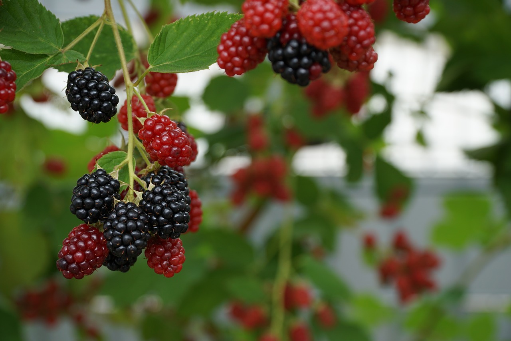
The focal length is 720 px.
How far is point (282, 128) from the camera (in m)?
0.62
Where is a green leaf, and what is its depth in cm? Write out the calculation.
Location: (189, 42)
Edge pixels: (150, 65), (239, 14)
Apparent size = sqrt((239 - 150)^2 + (65 - 14)^2) = 103 px
Actual size ≈ 3.9 cm
Depth = focal length * actual size / apparent size = 720 * 3.9 / 103 = 27.3 cm
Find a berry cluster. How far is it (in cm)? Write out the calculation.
Location: (407, 268)
Edge pixels: (366, 239), (428, 290)
Apparent size = sqrt((428 - 366)^2 + (290 - 239)^2) = 80 px
Actual size ≈ 6.9 cm
Depth = focal length * actual size / apparent size = 720 * 6.9 / 80 = 62.1 cm
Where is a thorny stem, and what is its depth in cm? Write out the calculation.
Location: (281, 274)
Edge pixels: (275, 335), (290, 204)
Apparent size = sqrt((290 - 275)^2 + (335 - 204)^2) = 132 px
Actual size ≈ 9.7 cm
Depth = focal length * actual size / apparent size = 720 * 9.7 / 132 = 52.9 cm
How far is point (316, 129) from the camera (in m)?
0.54
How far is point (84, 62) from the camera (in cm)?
27.2
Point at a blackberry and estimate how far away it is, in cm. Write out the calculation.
Location: (296, 55)
Edge pixels: (277, 32), (315, 78)
Apparent size = sqrt((315 - 277)^2 + (78 - 32)^2) = 60 px
Actual size ≈ 2.3 cm
Depth = focal length * actual size / apparent size = 720 * 2.3 / 60 = 27.6 cm
